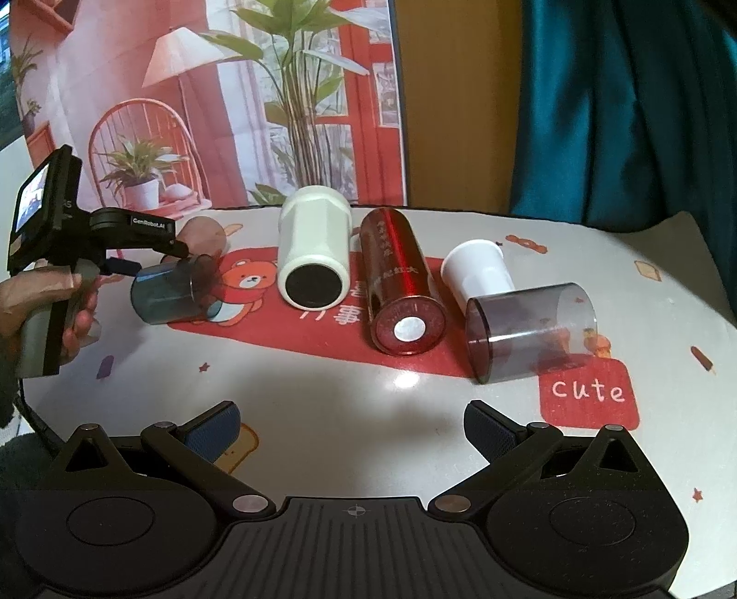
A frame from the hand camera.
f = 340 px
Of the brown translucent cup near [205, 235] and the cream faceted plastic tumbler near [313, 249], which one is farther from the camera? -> The brown translucent cup is the farther one.
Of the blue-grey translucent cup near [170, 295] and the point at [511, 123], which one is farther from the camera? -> The point at [511, 123] is the farther one.
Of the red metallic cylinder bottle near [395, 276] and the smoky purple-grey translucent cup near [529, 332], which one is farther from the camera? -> The red metallic cylinder bottle is the farther one.
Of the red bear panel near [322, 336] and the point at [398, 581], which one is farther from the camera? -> The red bear panel near [322, 336] is the farther one.
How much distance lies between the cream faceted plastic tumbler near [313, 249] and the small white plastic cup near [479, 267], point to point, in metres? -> approx 0.149 m
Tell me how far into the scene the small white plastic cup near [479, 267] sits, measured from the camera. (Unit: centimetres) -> 28.2 cm, roughly.
